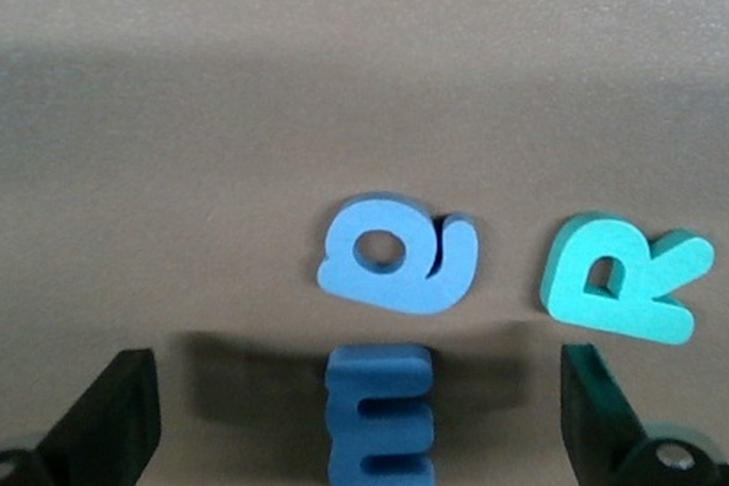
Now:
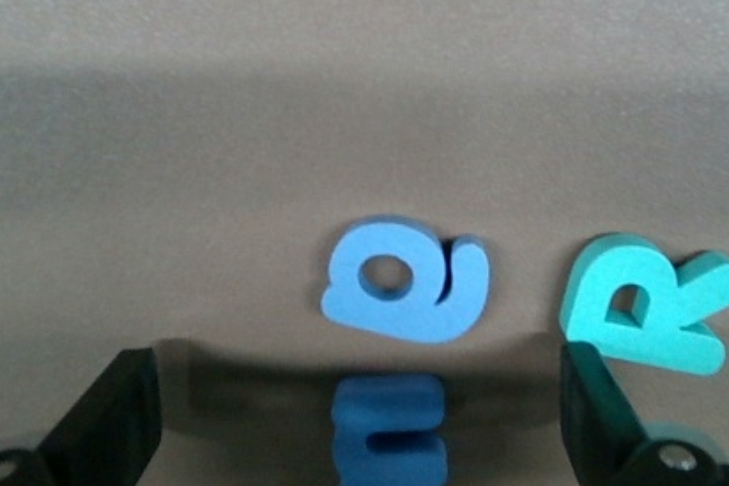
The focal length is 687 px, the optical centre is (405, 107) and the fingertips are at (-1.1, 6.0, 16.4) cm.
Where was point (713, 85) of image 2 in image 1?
[694, 75]
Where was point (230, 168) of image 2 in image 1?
[231, 145]
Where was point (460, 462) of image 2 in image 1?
[446, 427]
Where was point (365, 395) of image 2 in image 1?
[357, 363]
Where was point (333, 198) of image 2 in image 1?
[330, 176]
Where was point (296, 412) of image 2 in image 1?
[291, 383]
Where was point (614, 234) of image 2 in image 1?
[596, 212]
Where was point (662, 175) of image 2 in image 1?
[643, 159]
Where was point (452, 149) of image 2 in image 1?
[444, 130]
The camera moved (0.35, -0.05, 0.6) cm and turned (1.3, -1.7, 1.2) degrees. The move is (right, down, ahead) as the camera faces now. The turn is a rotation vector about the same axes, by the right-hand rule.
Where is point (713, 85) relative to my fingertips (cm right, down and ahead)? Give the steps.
Match in image 1: (694, 75)
Lens distortion: small
Corrected for the turn = (694, 75) rotated by (-1.3, 1.7, -1.2) degrees = (717, 84)
Parallax in x = 717 - 713 = 4 px, too small to triangulate
Estimated depth ≈ 14.4 cm
Right of the camera = (x - centre x) * depth / focal length = (713 - 405) * 14.4 / 687 = 6.5 cm
Down from the camera = (y - centre y) * depth / focal length = (85 - 107) * 14.4 / 687 = -0.5 cm
Offset = (right, down, depth) - fingertips = (6.5, -0.5, 14.4) - (-1.1, 6.0, 16.4) = (7.6, -6.5, -2.0) cm
Between the fingers? no
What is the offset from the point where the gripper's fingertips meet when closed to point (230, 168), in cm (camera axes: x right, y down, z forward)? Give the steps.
Match in image 1: (231, 145)
Lens distortion: small
Corrected for the turn = (231, 145) rotated by (-1.3, 1.7, -1.2) degrees = (253, 164)
Parallax in x = 253 - 230 = 23 px
Pixels from centre = 253 - 405 = -152 px
Depth = (focal length * move right - pixels from centre * move ahead) / parallax = (687 * 0.35 - (-152) * 0.6) / 23 = (240.45 - (-91.2)) / 23 = 331.65 / 23 = 14.4 cm
Right of the camera = (x - centre x) * depth / focal length = (230 - 405) * 14.4 / 687 = -3.7 cm
Down from the camera = (y - centre y) * depth / focal length = (168 - 107) * 14.4 / 687 = 1.3 cm
Offset = (right, down, depth) - fingertips = (-3.7, 1.3, 14.4) - (-1.1, 6.0, 16.4) = (-2.6, -4.7, -2.0) cm
Between the fingers? no
